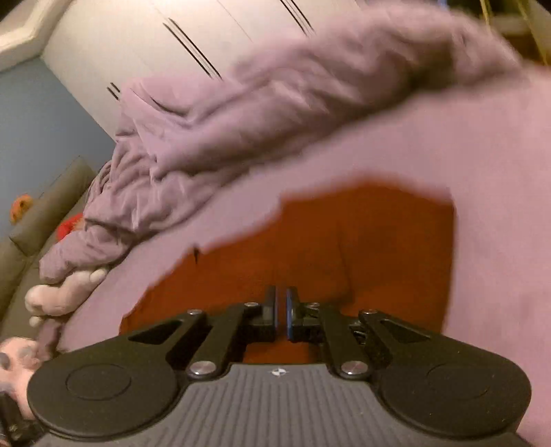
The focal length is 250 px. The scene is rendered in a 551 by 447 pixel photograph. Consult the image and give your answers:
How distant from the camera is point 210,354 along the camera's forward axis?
61mm

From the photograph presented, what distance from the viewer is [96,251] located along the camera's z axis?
0.716 m

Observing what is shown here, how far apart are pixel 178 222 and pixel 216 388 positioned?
0.573 metres

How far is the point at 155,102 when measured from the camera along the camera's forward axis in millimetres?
760

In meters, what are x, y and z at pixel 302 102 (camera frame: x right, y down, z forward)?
(0.037, -0.201, 0.365)

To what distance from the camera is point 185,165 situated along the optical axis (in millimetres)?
527

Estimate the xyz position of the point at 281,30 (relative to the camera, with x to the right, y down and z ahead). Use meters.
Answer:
(0.023, -1.458, 1.442)

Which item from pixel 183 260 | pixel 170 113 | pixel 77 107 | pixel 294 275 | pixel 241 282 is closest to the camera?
pixel 294 275

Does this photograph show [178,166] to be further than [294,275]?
Yes

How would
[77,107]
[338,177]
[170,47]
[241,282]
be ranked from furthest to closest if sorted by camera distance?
[77,107] → [170,47] → [338,177] → [241,282]

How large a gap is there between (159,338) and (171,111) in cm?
85.2

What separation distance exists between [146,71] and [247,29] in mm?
877

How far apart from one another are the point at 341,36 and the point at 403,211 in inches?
11.26

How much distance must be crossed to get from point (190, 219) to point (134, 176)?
1.090 ft

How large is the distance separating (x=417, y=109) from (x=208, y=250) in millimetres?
356

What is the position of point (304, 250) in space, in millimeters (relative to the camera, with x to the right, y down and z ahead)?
(24, 18, 238)

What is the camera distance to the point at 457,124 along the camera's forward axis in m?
0.221

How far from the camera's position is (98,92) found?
5.470 feet

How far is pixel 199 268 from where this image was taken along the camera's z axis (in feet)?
1.124

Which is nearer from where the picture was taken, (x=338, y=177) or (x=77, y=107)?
(x=338, y=177)

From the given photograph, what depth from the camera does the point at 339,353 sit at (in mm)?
61

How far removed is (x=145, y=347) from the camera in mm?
60

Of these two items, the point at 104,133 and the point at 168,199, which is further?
the point at 104,133
